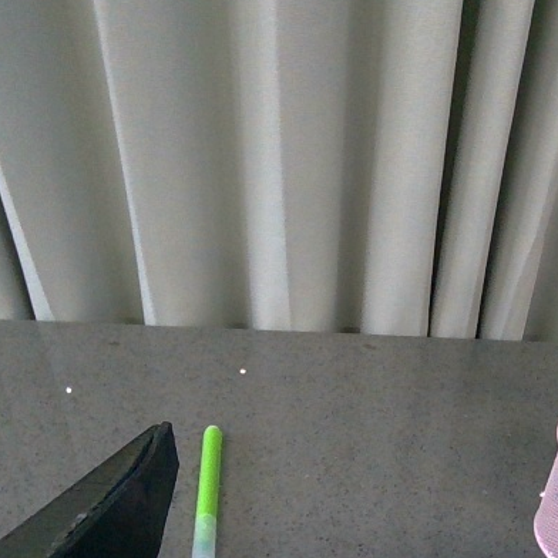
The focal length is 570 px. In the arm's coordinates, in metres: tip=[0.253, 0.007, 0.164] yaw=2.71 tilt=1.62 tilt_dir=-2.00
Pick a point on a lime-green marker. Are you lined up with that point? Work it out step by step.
Lime-green marker: at (208, 491)
Spot straight below the gripper: below the image
Gap right in the image ≈ -0.109 m
Gap up in the image ≈ 0.248 m
Image right, in the arm's axes = (cos(yaw), sin(yaw)) = (cos(2.71), sin(2.71)) = (-0.908, 0.418)
Image up, in the arm's axes = (-sin(yaw), cos(yaw)) = (-0.418, -0.908)
Move = gap right · image right + gap up · image up = -0.109 · (-0.908, 0.418) + 0.248 · (-0.418, -0.908) = (-0.005, -0.271) m
Goal = tip + move = (0.253, 0.007) + (-0.005, -0.271) = (0.248, -0.264) m
Distance to move = √((-0.005)² + (-0.271)²) = 0.271 m
Lined up (within 0.02 m)? 0.271 ≥ 0.02, so no
